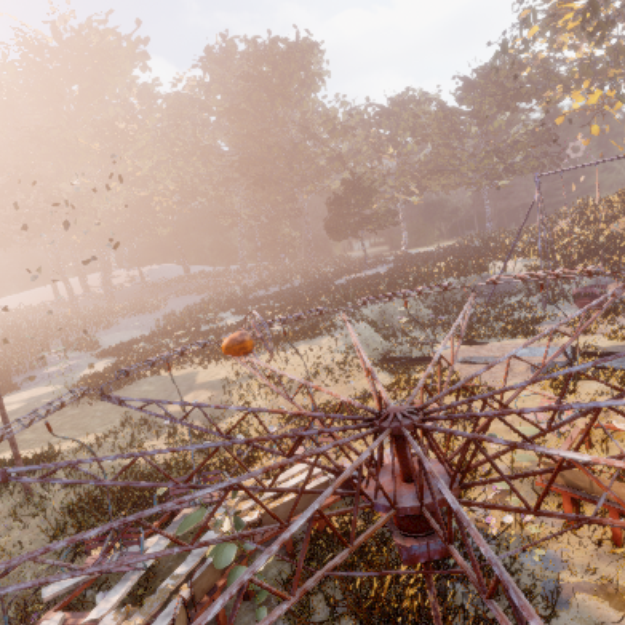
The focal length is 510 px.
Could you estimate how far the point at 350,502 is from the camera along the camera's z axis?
9670 millimetres

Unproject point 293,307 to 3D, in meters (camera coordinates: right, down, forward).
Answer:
(-1.33, -0.33, 33.54)

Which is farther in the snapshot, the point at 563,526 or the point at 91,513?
the point at 91,513

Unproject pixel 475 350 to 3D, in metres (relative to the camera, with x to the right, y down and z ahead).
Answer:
(6.32, 1.49, 20.28)

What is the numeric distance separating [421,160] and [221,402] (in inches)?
2408

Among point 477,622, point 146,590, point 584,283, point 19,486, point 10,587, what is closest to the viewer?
point 10,587

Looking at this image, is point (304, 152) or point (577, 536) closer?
point (577, 536)

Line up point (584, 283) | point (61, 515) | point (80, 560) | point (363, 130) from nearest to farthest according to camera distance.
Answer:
point (80, 560)
point (61, 515)
point (584, 283)
point (363, 130)

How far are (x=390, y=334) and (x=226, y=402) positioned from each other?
955cm

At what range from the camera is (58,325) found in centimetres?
4711

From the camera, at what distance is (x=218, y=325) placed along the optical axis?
32.5 metres

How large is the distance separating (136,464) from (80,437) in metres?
4.90

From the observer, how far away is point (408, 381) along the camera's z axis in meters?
16.8

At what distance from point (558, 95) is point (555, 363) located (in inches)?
1754

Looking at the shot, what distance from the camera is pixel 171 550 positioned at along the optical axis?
14.8 ft

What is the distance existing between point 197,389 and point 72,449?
232 inches

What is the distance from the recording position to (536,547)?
830 cm

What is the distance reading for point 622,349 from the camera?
54.9 ft

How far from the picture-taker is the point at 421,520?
19.1 feet

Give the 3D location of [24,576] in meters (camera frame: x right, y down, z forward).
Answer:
(-5.61, 5.12, 9.70)

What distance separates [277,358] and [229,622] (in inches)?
719

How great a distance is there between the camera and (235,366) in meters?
22.4
